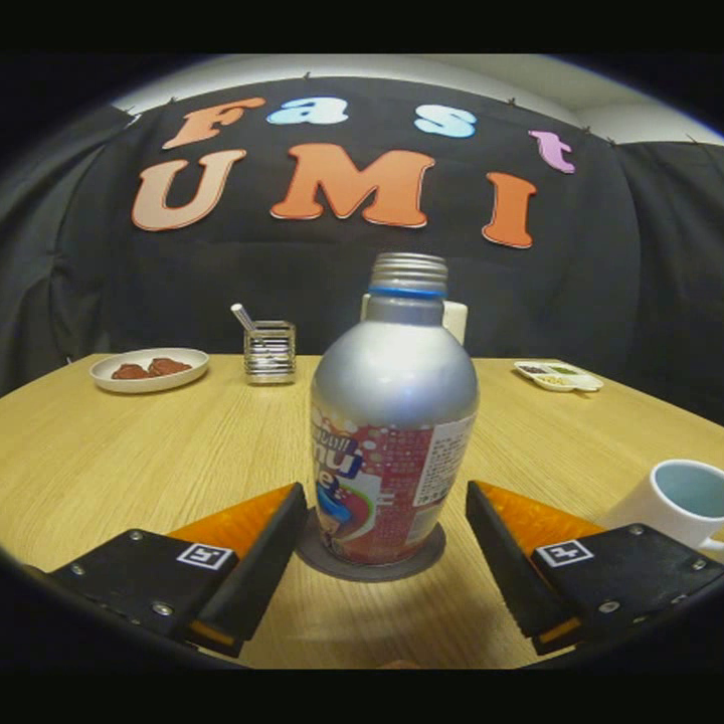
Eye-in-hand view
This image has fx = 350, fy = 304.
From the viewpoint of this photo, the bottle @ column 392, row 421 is 9.8 cm away.
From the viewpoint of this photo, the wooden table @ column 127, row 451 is 21.2 cm away.
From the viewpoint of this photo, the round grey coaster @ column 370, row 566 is 13.7 cm away.
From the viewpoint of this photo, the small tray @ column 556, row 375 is 56.7 cm away.
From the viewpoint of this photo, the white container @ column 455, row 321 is 39.3 cm away.
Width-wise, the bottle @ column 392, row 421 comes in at 5.4 cm.
